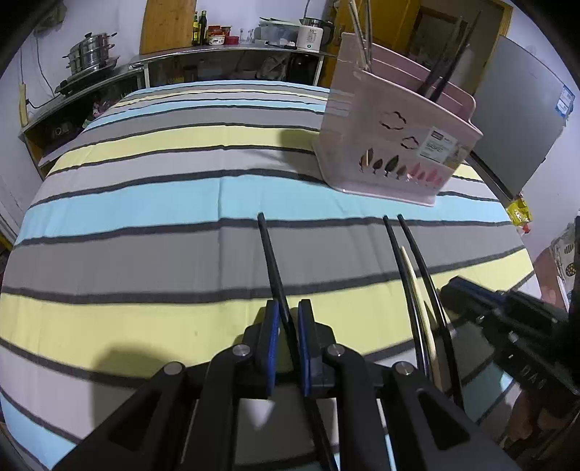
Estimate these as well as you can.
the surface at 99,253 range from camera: 11.9cm.
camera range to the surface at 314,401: 10.0cm.
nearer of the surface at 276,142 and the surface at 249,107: The surface at 276,142.
